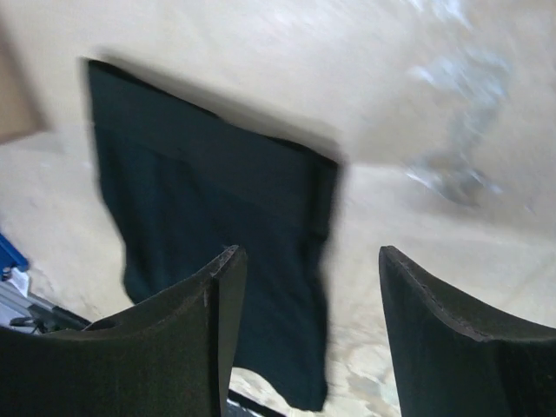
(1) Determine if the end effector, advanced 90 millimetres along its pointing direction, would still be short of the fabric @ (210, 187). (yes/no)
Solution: no
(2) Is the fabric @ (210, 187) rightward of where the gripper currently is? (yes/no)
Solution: no
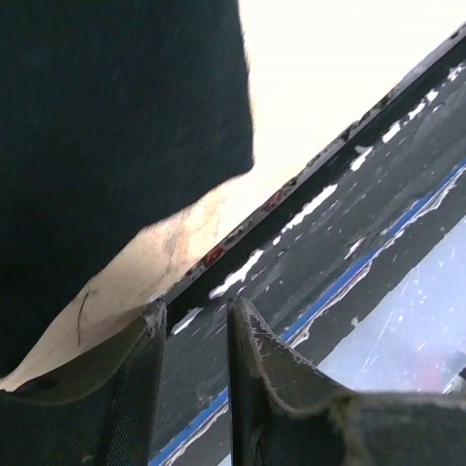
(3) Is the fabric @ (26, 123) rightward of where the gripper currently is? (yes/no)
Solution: no
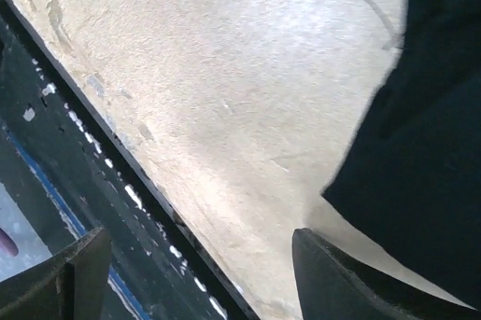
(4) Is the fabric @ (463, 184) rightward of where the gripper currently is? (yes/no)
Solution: yes
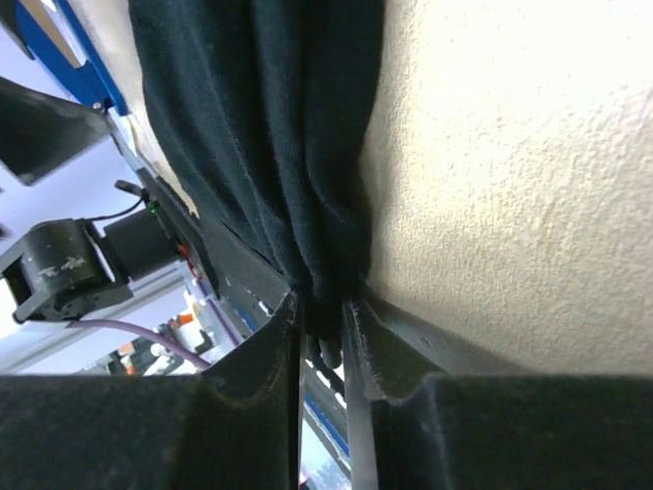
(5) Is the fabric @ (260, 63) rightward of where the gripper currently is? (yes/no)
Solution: no
